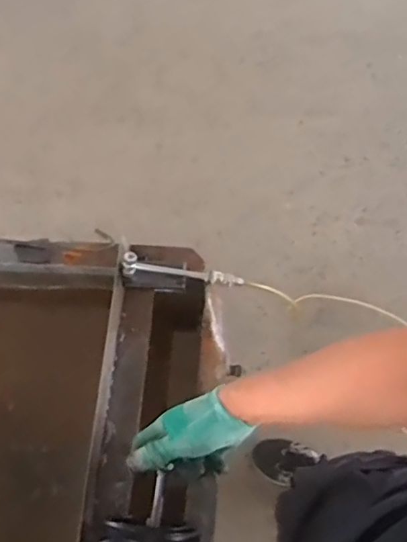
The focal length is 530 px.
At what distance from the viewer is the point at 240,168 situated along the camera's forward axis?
1711mm

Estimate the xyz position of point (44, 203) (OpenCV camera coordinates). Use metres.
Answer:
(-0.489, -0.208, 1.658)

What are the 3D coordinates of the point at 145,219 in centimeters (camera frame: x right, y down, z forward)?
(-19.0, -16.8, 175.0)

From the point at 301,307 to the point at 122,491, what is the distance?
0.889 metres

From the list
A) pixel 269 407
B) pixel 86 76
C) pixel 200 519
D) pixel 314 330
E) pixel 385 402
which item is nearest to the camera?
pixel 385 402

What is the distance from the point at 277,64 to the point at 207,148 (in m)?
0.395

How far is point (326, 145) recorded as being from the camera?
5.595 ft

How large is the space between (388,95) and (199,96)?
65.0cm

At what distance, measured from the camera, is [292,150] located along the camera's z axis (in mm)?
1678

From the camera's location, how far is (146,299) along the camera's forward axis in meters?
0.770

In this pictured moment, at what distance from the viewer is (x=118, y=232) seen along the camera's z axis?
1.700 meters

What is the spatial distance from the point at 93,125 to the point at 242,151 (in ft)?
1.728

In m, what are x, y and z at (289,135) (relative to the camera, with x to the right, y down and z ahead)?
(0.277, -0.440, 1.696)

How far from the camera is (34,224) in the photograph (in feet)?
5.568

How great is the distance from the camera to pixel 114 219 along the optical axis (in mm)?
1728

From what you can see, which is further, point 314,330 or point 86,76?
point 86,76

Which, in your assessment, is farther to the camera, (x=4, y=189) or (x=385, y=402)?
(x=4, y=189)

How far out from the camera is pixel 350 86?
5.891 feet

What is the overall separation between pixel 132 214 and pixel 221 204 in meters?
0.292

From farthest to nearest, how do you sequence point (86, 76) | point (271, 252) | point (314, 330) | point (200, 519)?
point (86, 76) → point (271, 252) → point (314, 330) → point (200, 519)

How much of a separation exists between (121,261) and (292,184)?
1010 millimetres

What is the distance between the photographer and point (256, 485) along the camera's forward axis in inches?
53.42

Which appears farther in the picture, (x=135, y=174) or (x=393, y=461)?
(x=135, y=174)
